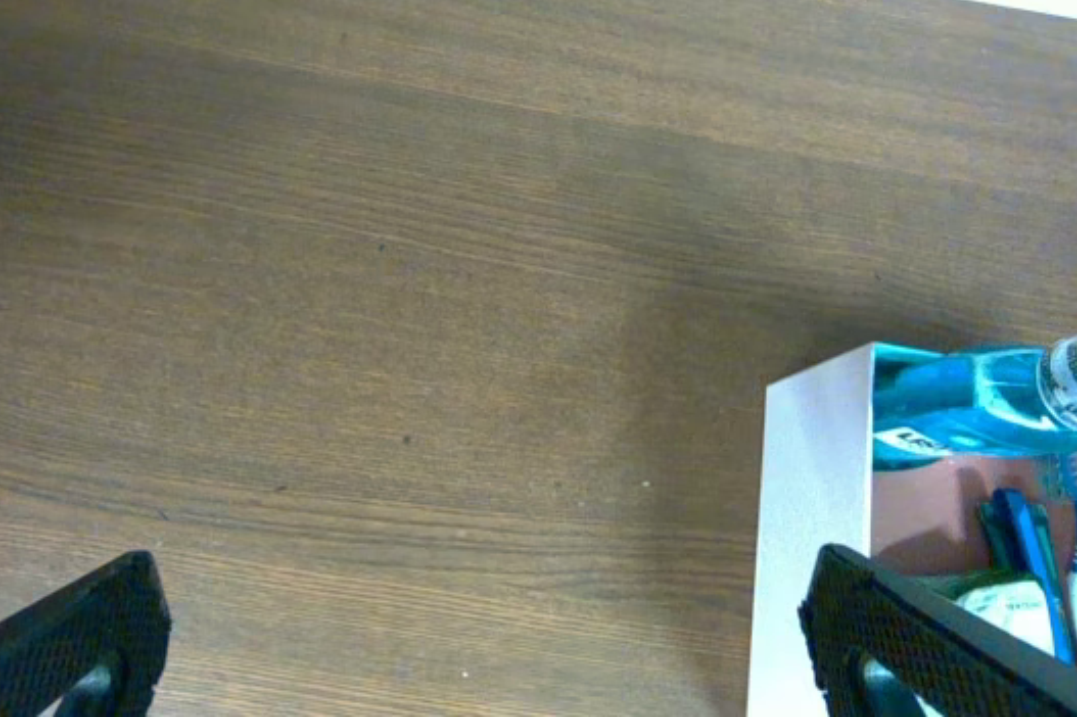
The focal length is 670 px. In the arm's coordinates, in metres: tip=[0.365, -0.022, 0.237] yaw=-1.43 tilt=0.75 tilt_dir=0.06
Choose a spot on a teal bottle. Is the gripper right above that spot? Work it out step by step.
Teal bottle: at (996, 401)
Where the gripper would land: (451, 559)
Offset right in the picture ≈ 0.188 m
Offset up in the picture ≈ 0.056 m
Picture right, in the arm's axes = (cos(yaw), sin(yaw)) = (cos(-1.43), sin(-1.43)) = (0.140, -0.990)
Picture up, in the arm's axes = (-sin(yaw), cos(yaw)) = (0.990, 0.140)
Move = offset right × picture right + offset up × picture up = 0.188 × (0.140, -0.990) + 0.056 × (0.990, 0.140) = (0.082, -0.178) m
Target = tip + move = (0.365, -0.022) + (0.082, -0.178) = (0.447, -0.200) m
Length of the move = √(0.082² + (-0.178)²) = 0.196 m
Lined up (within 0.02 m)? 0.196 ≥ 0.02, so no
